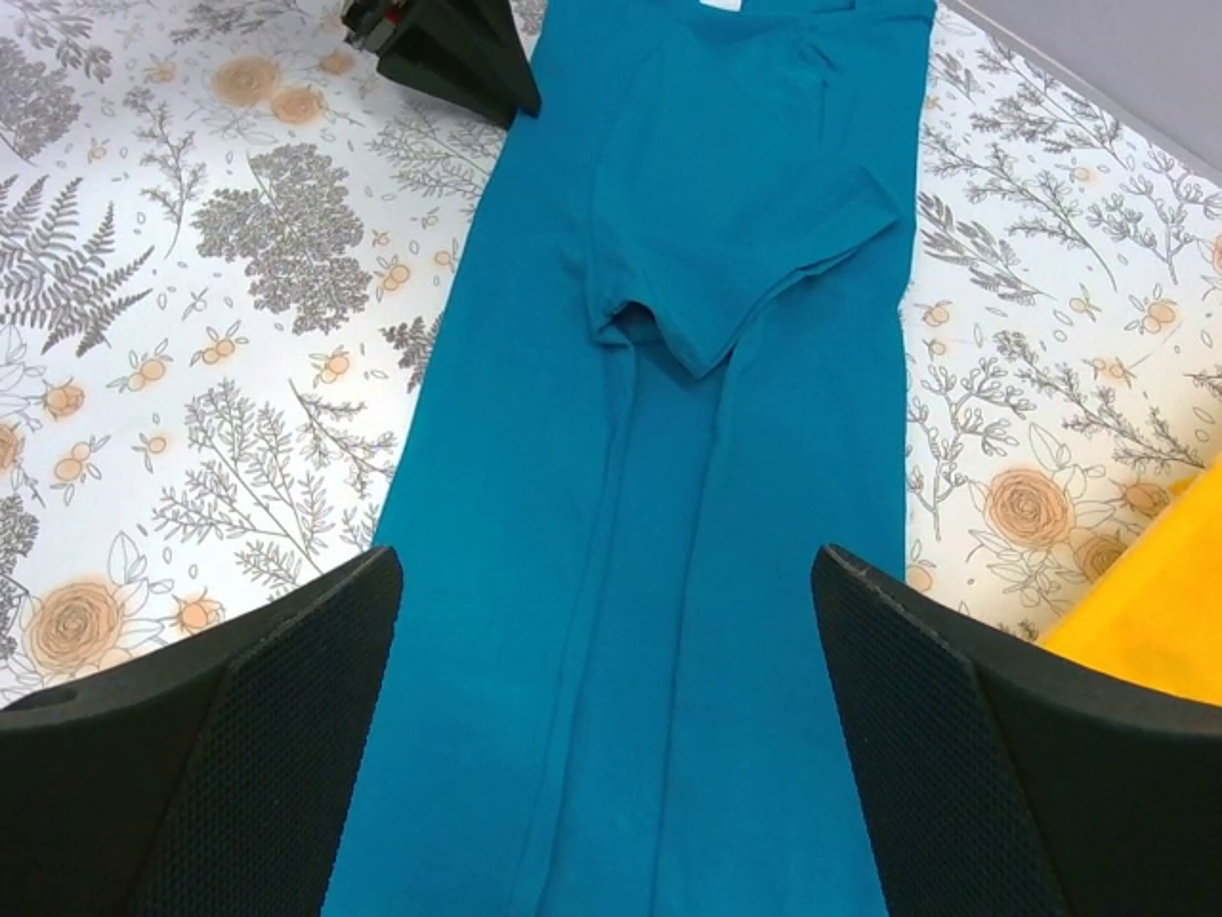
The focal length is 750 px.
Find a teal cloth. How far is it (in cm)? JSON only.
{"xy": [659, 411], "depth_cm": 35.8}
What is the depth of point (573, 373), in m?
0.366
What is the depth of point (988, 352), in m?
0.375
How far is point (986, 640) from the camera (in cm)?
9.5
